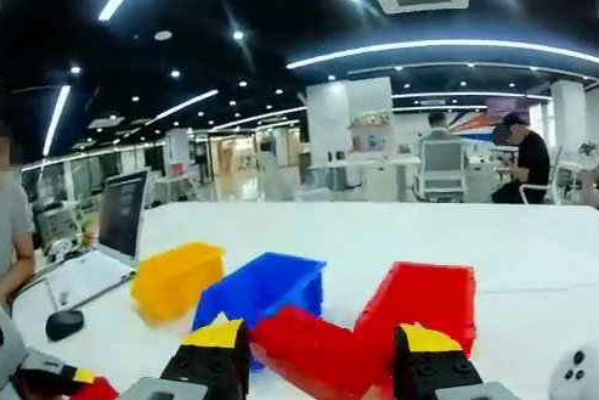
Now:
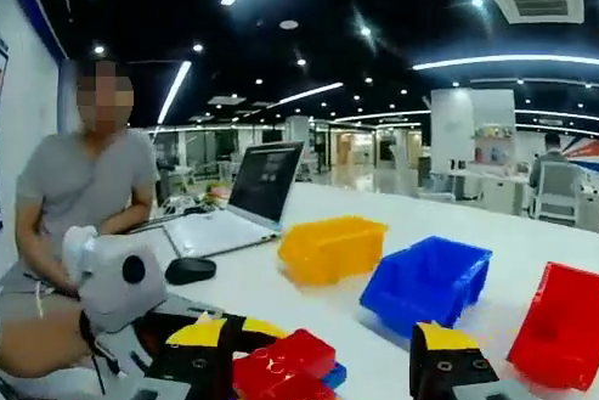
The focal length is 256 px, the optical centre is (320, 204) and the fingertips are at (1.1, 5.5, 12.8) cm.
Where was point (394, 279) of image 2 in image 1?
[221, 306]
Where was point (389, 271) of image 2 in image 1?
[215, 299]
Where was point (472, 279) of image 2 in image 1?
[300, 295]
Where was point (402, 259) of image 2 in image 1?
[230, 284]
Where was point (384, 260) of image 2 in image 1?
[209, 289]
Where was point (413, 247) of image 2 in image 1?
[243, 269]
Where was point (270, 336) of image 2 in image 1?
[88, 383]
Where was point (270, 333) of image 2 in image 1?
[89, 381]
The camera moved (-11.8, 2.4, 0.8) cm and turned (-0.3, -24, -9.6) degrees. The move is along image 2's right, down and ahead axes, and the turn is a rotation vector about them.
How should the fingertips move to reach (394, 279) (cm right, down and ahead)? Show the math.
Same point in image 1: (221, 306)
Lens distortion: too large to triangulate
Depth by eye ~ 33.2 cm
Right of the camera ~ 10.1 cm
Down from the camera ~ 10.2 cm
Offset = (right, down, depth) - fingertips = (10.1, 10.2, 33.2) - (1.1, 5.5, 12.8) = (9.0, 4.7, 20.4) cm
If I closed now, would that point be between the fingertips? no
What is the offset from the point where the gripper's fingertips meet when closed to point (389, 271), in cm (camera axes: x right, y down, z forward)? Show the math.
Same point in image 1: (215, 299)
Lens distortion: too large to triangulate
Depth by eye ~ 32.4 cm
Right of the camera ~ 9.2 cm
Down from the camera ~ 8.9 cm
Offset = (right, down, depth) - fingertips = (9.2, 8.9, 32.4) - (1.1, 5.5, 12.8) = (8.1, 3.4, 19.6) cm
If I closed now, would that point be between the fingertips? no
